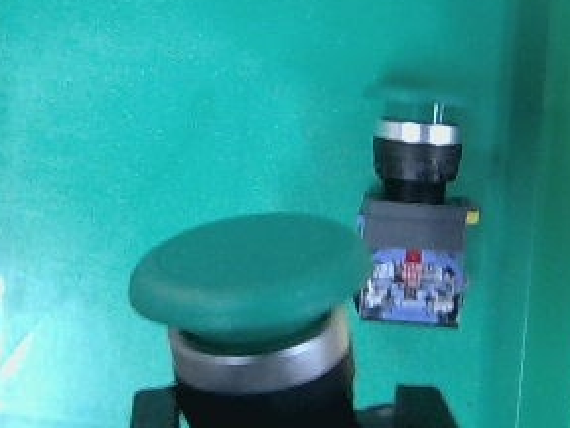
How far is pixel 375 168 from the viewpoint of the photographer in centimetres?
31.4

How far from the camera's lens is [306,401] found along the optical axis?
5.55 inches

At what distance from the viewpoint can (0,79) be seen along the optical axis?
0.332 m

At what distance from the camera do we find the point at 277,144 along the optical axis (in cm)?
33.4

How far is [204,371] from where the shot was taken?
14.1cm

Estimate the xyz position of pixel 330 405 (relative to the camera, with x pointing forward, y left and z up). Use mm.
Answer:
(143, -7, -29)

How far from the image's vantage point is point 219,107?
33.3 centimetres

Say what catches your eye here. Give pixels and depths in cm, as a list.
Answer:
- green mushroom-cap push-button [249,279]: 14.3 cm

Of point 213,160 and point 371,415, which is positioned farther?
point 213,160

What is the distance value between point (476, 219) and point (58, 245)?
0.149 m

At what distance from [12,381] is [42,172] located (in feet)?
0.252

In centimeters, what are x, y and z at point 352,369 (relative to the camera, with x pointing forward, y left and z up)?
(15.0, -1.0, -2.4)

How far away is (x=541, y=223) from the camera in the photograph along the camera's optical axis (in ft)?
1.073

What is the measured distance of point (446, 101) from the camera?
0.332m

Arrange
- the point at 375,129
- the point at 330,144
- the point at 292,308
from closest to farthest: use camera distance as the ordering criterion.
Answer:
1. the point at 292,308
2. the point at 375,129
3. the point at 330,144

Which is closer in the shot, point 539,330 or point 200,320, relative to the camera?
point 200,320

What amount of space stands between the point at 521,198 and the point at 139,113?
0.140 meters

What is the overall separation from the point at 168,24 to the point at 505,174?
133mm
